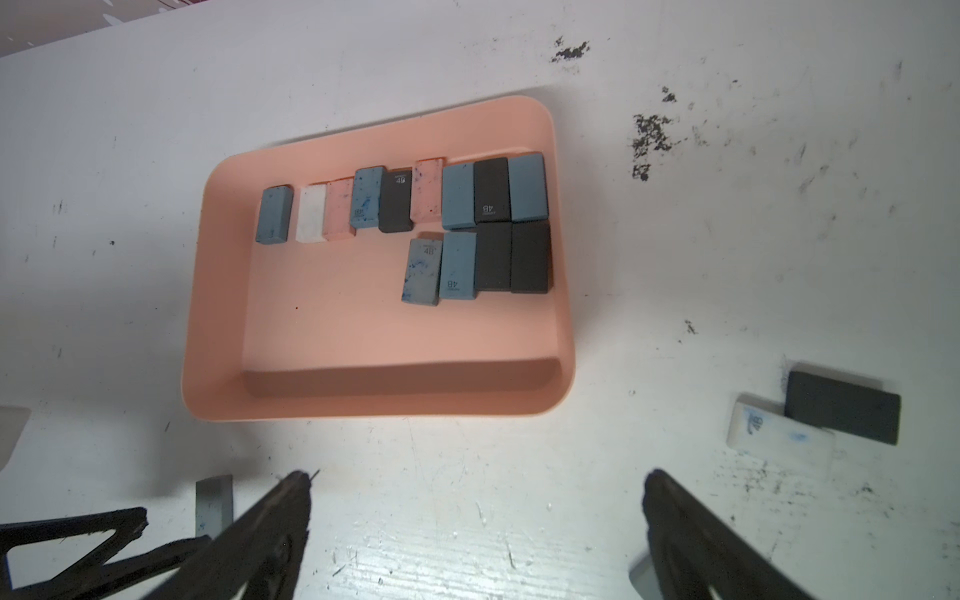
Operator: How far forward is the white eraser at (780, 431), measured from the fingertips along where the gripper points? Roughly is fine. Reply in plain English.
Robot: 0.07 m from the fingertips.
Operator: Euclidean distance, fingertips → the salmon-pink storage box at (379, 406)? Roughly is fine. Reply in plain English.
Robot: 0.14 m.
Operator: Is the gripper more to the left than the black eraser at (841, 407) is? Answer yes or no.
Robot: Yes.
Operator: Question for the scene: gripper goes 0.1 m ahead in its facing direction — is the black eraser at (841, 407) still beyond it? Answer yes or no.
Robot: No.
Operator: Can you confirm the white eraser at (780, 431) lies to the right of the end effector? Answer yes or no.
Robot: Yes.
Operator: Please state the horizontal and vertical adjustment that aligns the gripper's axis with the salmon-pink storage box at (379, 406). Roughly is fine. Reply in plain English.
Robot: Move 0.07 m to the left and 0.07 m down.
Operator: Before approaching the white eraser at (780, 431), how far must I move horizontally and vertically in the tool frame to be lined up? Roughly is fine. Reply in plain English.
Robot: The alignment correction needed for the white eraser at (780, 431) in the end effector's frame is 0.16 m to the right and 0.06 m down.
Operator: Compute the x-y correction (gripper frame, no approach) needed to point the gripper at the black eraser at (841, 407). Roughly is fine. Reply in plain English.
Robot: The sideways and vertical offset from the gripper's axis to the black eraser at (841, 407) is 0.19 m to the right and 0.04 m down.
